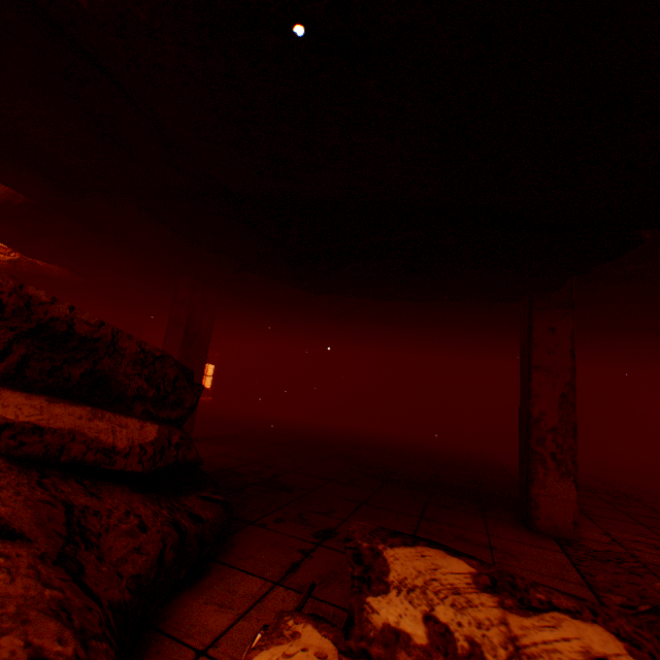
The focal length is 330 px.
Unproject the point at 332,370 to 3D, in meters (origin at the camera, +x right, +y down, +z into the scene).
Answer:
(0.10, 1.53, 12.37)

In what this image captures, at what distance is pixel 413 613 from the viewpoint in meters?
0.80

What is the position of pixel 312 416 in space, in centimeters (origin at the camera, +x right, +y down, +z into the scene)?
(-63, 320, 1225)

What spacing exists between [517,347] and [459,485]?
15.4 feet

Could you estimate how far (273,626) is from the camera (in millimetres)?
831

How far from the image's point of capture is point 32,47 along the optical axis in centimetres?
151

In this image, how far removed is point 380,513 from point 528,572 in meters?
1.19

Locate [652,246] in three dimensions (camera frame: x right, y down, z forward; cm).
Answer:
(278, -72, 285)

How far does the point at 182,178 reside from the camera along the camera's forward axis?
7.96ft

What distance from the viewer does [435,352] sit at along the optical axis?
1012 cm

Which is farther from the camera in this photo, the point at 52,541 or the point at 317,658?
the point at 52,541

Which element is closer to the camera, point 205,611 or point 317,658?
point 317,658

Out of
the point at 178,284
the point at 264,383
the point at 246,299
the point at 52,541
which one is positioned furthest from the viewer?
the point at 264,383

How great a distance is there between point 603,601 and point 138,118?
3881mm

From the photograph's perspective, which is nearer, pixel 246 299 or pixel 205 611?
pixel 205 611

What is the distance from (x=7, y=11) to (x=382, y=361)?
439 inches

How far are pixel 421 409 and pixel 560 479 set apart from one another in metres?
8.04

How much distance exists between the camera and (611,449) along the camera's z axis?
29.4 ft

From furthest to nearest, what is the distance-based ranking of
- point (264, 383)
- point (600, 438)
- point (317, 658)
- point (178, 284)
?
point (264, 383)
point (600, 438)
point (178, 284)
point (317, 658)

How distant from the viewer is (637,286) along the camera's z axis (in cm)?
375

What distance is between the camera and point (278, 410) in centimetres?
1280

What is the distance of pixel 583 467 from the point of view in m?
8.02

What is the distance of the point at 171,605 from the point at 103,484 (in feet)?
2.07
